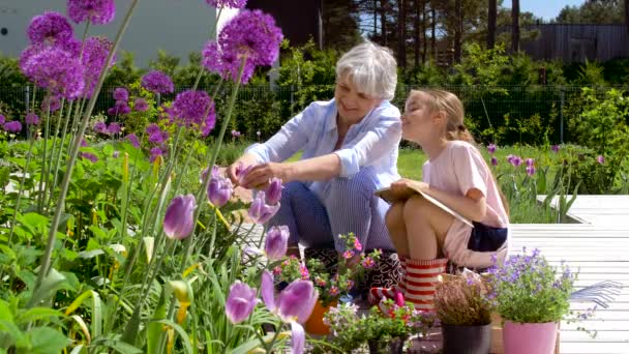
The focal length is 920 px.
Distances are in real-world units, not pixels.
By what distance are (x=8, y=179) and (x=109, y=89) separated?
1130cm

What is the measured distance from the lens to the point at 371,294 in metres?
2.98

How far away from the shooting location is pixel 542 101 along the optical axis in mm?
15133

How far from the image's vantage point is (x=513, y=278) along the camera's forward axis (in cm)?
226

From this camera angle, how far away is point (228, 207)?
8.86 feet

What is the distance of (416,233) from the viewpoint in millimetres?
2785

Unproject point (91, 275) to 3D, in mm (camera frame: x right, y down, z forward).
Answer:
(-542, 240, 2244)

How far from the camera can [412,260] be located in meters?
2.81

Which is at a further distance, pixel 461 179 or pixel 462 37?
pixel 462 37

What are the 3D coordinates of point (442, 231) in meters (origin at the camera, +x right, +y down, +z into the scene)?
(0.39, 0.17, 2.84)

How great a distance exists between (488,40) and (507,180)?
16.3m

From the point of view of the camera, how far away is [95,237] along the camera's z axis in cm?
226

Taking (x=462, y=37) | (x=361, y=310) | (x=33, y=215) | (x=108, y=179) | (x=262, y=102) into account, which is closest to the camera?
(x=33, y=215)

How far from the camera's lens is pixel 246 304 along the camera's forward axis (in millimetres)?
1153

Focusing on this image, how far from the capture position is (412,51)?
128 ft

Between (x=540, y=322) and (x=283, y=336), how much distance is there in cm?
88

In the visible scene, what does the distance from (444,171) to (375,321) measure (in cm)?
80

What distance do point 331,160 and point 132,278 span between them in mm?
914

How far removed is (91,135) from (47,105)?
15.0 ft

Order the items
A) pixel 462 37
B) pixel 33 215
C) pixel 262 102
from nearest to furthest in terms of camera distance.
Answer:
pixel 33 215, pixel 262 102, pixel 462 37

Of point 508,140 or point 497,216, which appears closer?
point 497,216

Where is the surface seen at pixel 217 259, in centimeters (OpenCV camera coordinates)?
(-28, 24, 270)
